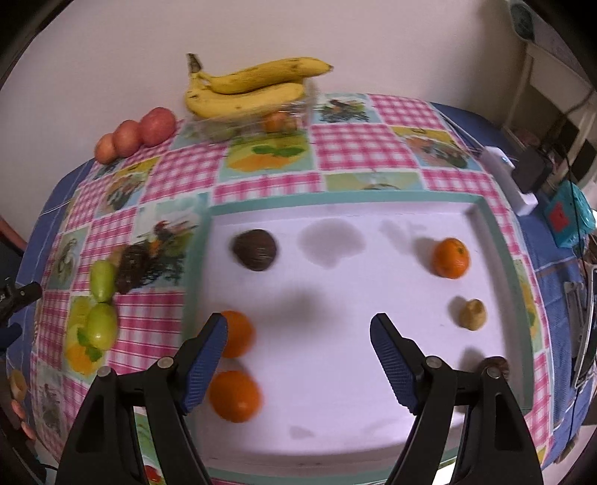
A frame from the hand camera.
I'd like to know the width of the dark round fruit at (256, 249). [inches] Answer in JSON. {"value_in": 1.4}
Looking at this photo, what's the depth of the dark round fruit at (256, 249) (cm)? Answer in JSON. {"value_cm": 16.8}
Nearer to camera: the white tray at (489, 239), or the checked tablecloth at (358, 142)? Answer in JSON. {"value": "white tray"}
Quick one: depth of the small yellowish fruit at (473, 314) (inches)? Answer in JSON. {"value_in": 5.3}
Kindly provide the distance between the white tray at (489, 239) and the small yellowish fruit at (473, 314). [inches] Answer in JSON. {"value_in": 3.6}
